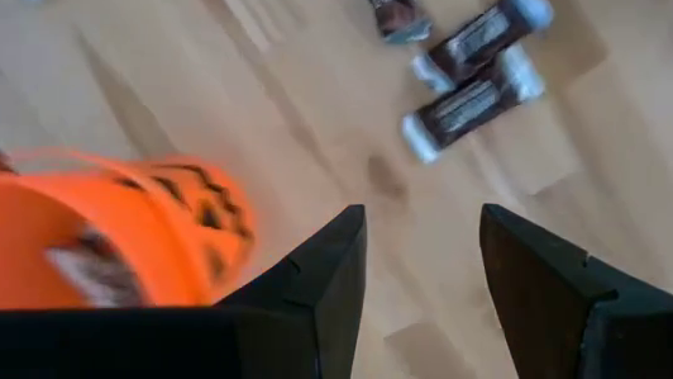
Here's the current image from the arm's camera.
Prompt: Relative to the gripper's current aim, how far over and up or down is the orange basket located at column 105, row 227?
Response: 0.132 metres left and 0.035 metres down, roughly.

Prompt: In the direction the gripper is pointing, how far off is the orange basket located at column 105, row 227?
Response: 0.055 metres along the approach axis.

